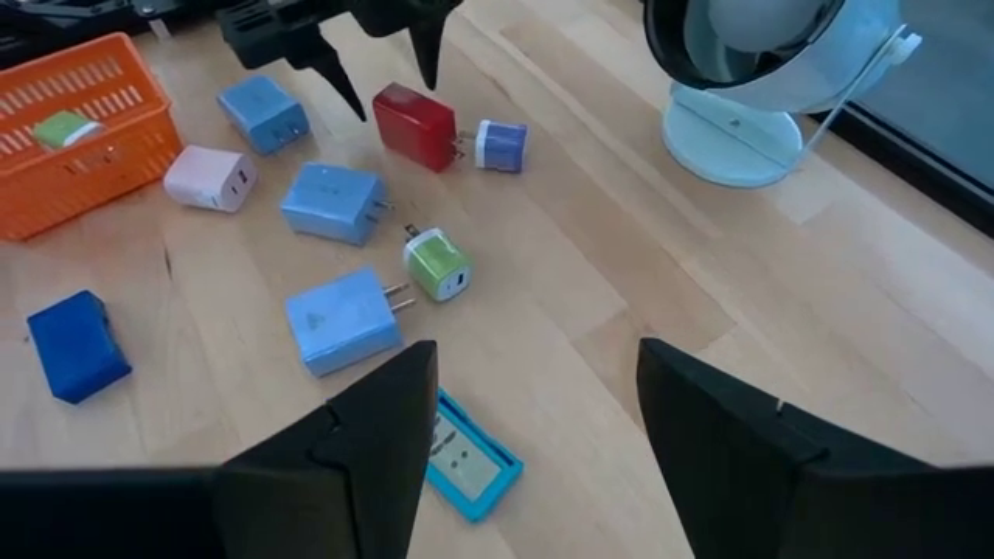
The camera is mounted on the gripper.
**Question:** Which direction, left or right, would the blue block @ (84, 362) need to go to end up on the other side of the red block @ (415, 121) as seen by the camera?
**Answer:** Right

**Question:** A lid slides in horizontally and hides the red block @ (415, 121) only after hiding the blue block @ (84, 362). From which side of the image does it enter: left or right?
**Answer:** Left

